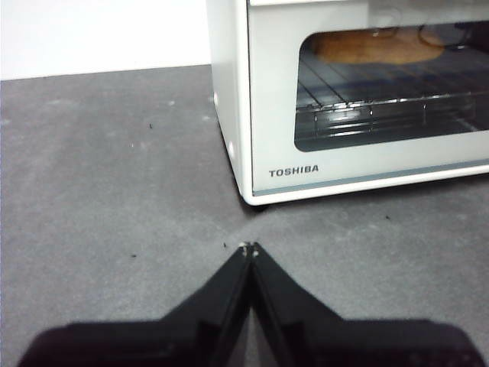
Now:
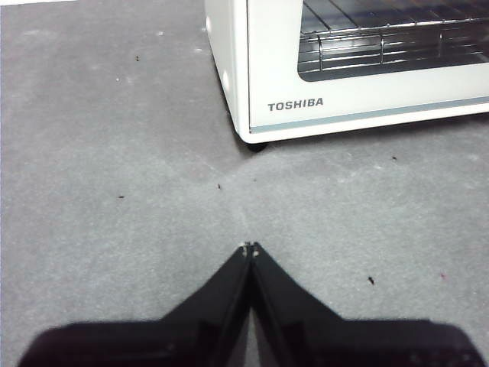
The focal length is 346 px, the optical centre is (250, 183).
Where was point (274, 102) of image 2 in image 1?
[275, 169]
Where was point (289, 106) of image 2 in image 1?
[288, 172]
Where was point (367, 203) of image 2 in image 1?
[363, 261]
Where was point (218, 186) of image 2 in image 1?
[224, 245]
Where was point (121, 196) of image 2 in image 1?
[134, 255]
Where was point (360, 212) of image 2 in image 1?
[357, 269]
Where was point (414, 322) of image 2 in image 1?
on the gripper
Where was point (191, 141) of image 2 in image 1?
[199, 202]
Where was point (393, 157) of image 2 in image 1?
[387, 217]
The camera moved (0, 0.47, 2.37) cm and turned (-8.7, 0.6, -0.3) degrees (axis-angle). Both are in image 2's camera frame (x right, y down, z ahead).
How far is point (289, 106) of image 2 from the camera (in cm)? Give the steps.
Same point in image 1: (288, 172)
Lens distortion: small
Corrected for the turn = (288, 172) rotated by (8.7, -0.6, 0.3) degrees = (285, 119)
Parallax in y = 119 - 106 = 13 px
Pixels from centre = 119 - 183 = -64 px
Depth = (focal length · move down - pixels from centre · move ahead) / parallax = (346 · 0.47 - (-64) · 2.37) / 13 = (162.62 - (-151.68)) / 13 = 314.3 / 13 = 24.2 cm
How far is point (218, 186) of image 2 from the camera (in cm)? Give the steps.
Same point in image 1: (224, 245)
Lens distortion: small
Corrected for the turn = (224, 245) rotated by (8.7, -0.6, 0.3) degrees = (221, 192)
Parallax in y = 192 - 186 = 6 px, too small to triangulate
Estimated depth ≈ 26.2 cm
